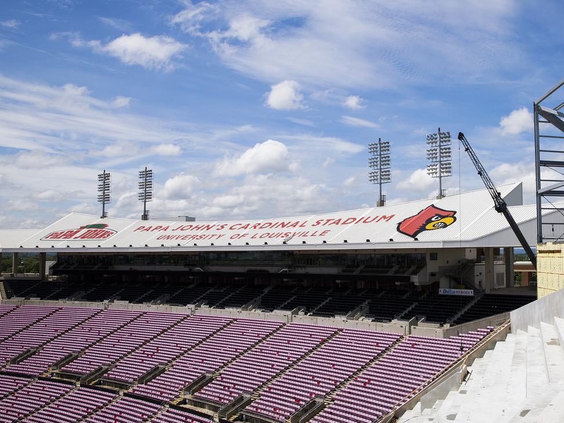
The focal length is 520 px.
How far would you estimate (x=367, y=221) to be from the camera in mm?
41992

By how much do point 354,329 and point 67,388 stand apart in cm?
1940

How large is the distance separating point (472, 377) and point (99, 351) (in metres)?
29.6

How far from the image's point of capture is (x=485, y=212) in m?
34.6

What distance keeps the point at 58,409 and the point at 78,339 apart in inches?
390

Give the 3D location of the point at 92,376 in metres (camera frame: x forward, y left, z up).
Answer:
(35.42, 12.76, -11.07)

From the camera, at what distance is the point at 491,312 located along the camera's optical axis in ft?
103

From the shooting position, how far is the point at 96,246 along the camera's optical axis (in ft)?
171

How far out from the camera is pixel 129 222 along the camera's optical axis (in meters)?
61.3

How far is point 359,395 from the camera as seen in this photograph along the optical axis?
25820 mm

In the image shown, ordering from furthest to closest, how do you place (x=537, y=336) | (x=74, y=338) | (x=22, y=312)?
(x=22, y=312)
(x=74, y=338)
(x=537, y=336)

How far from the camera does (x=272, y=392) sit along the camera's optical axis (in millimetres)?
28397

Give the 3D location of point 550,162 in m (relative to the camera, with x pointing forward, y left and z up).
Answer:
(27.62, -14.19, 2.59)

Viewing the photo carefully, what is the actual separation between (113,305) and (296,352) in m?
22.3

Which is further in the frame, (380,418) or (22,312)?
(22,312)

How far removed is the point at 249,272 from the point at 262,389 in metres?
18.9

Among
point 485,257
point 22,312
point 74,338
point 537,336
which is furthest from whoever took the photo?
point 22,312

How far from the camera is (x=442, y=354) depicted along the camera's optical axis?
27381mm

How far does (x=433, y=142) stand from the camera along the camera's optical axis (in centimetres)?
4720

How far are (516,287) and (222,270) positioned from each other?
2543 centimetres

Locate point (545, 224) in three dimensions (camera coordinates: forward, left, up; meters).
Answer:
(28.54, -14.41, -0.72)
